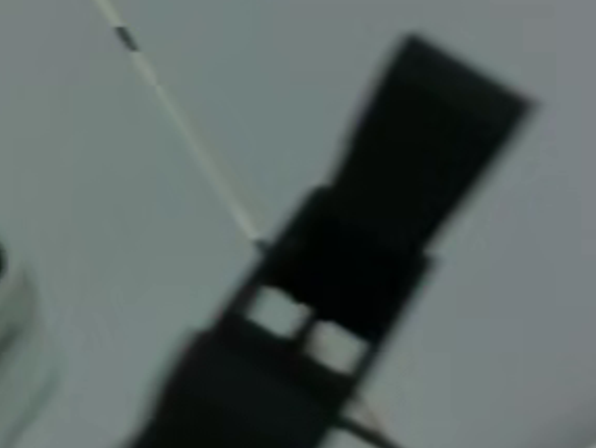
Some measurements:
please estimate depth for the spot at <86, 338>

Looking through the camera, the spot at <86, 338> is about 69.0 cm away.

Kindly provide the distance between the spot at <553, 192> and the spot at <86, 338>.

distance from the spot at <553, 192> to the spot at <86, 338> is roughly 26.8 cm

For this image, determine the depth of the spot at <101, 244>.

The spot at <101, 244> sits 67.6 cm from the camera.

